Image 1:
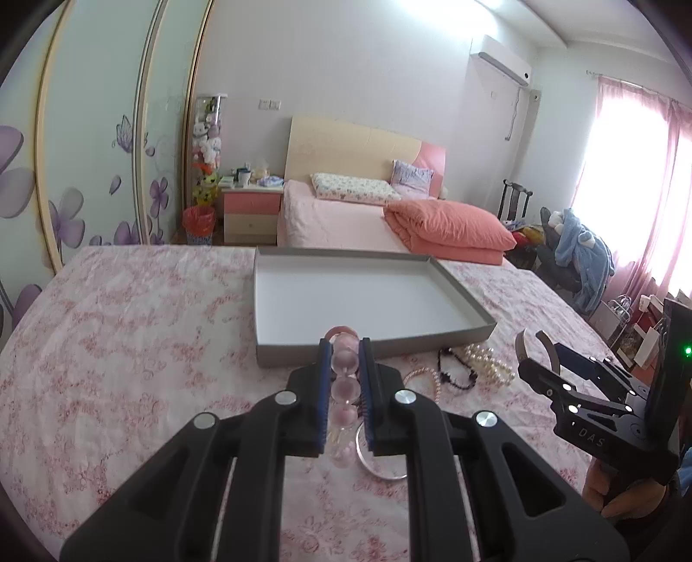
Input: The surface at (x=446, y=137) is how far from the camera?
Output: 2.24 m
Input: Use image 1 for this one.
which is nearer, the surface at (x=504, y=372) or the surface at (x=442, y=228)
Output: the surface at (x=504, y=372)
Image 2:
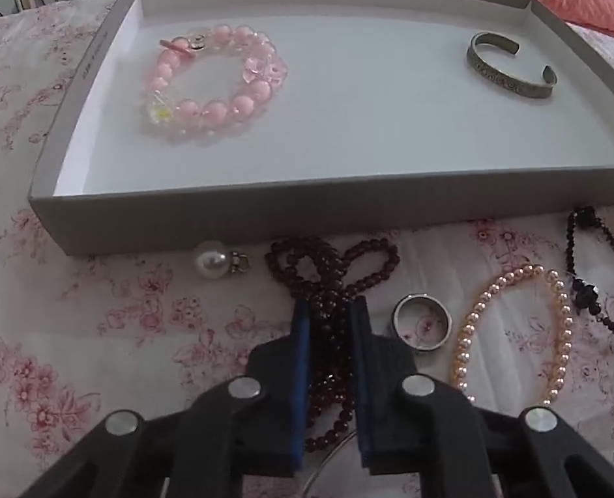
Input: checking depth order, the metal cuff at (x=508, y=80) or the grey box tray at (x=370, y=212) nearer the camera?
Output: the grey box tray
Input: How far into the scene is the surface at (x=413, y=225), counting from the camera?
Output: 0.15 m
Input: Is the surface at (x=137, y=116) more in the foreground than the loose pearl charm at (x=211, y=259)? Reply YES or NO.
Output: NO
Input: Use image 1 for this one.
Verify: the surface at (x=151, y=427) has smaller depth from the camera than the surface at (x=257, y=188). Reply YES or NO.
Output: YES
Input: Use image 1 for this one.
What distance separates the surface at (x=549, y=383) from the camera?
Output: 0.14 m
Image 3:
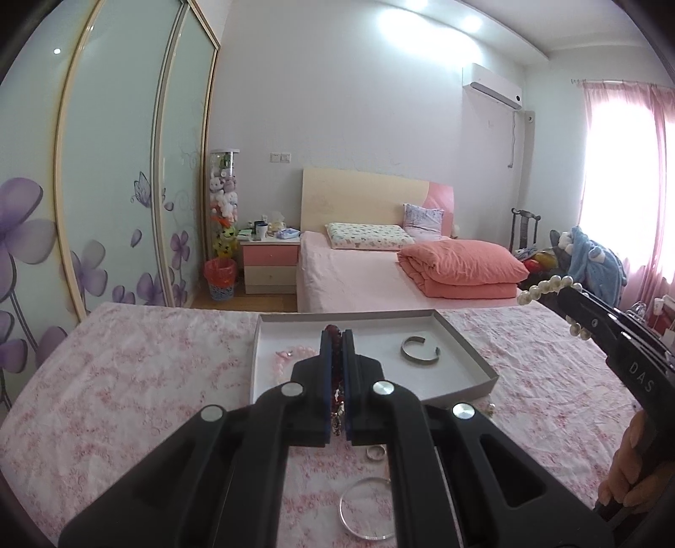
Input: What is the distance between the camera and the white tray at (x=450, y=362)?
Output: 0.38 m
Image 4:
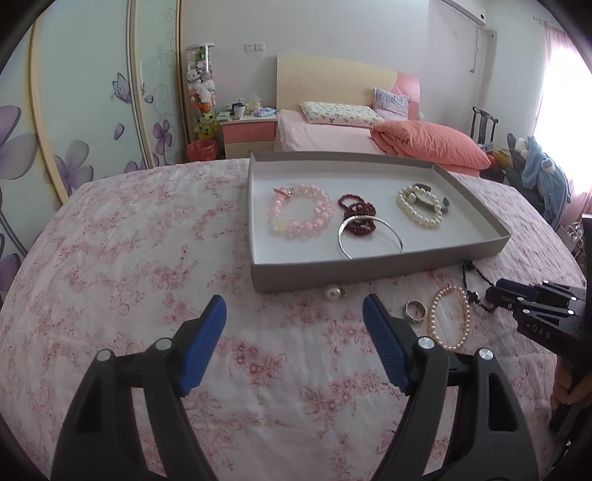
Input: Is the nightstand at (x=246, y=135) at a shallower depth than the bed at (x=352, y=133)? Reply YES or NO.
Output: NO
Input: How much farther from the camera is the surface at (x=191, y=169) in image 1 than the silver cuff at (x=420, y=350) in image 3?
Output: 1.31 m
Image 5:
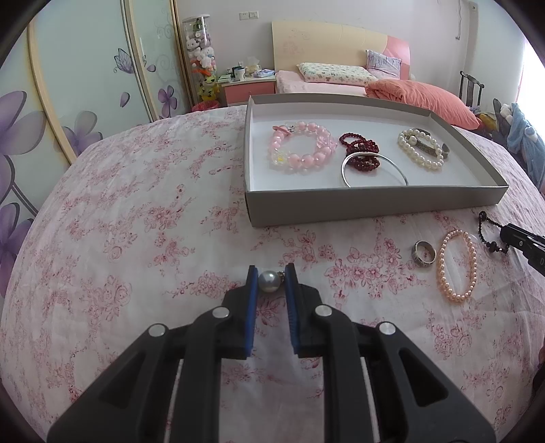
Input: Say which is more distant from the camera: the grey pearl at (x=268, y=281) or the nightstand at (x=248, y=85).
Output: the nightstand
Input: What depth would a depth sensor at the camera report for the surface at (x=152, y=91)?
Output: 1.08 m
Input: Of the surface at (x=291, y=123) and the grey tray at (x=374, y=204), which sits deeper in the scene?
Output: the surface at (x=291, y=123)
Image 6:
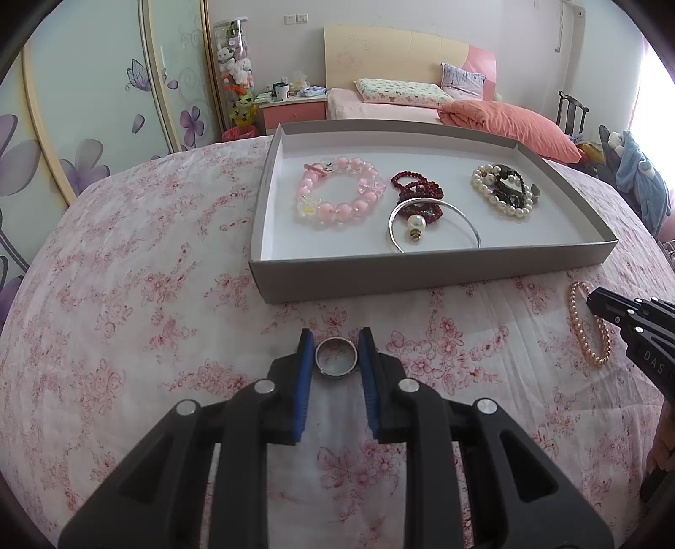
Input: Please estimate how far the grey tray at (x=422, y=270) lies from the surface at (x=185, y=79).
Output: 1.83 m
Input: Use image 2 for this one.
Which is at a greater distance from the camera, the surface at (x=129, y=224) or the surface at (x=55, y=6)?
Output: the surface at (x=55, y=6)
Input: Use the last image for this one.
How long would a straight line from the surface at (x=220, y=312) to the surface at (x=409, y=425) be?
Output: 0.12 m
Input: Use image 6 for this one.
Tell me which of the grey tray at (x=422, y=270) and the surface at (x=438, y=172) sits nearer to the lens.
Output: the grey tray at (x=422, y=270)
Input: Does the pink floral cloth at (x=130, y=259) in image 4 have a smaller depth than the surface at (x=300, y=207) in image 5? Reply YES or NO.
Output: NO
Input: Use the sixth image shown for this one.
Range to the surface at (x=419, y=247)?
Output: 0.17 m
